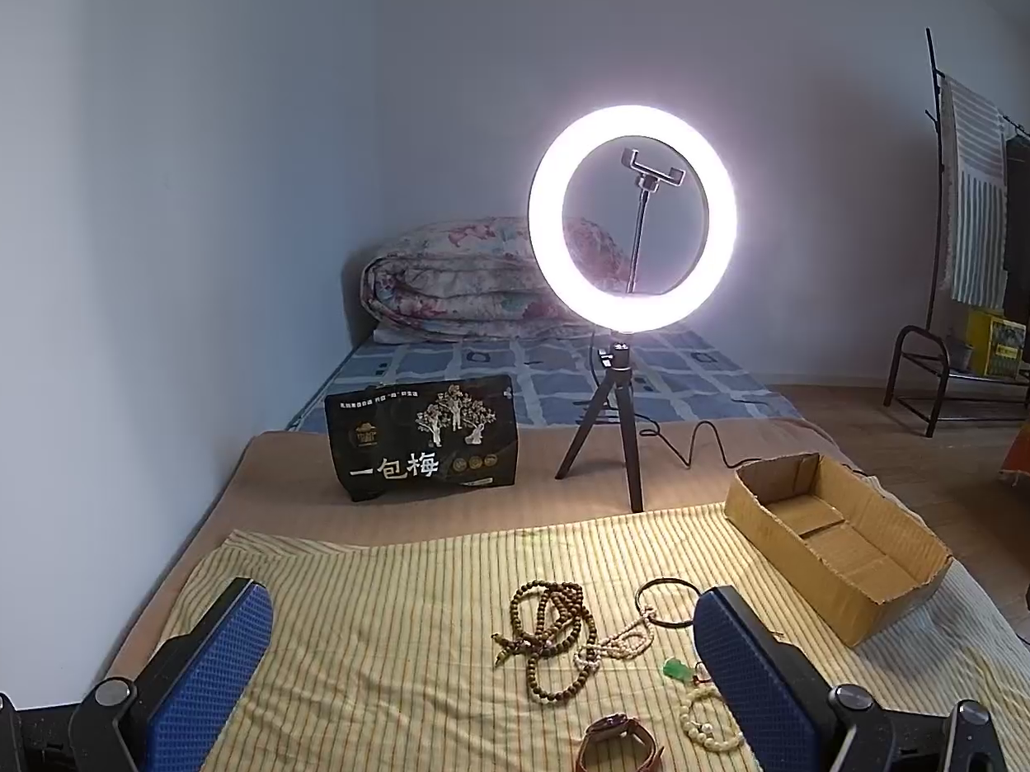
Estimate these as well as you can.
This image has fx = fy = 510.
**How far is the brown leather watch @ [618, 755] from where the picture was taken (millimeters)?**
Its depth is about 316 mm.

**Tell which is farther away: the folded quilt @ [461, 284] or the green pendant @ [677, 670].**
The folded quilt, I'd say.

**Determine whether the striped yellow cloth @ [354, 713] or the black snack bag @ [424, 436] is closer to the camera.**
the striped yellow cloth

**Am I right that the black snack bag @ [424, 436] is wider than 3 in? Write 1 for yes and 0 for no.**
1

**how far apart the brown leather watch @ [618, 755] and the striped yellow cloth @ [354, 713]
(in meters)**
Looks like 0.21 m.

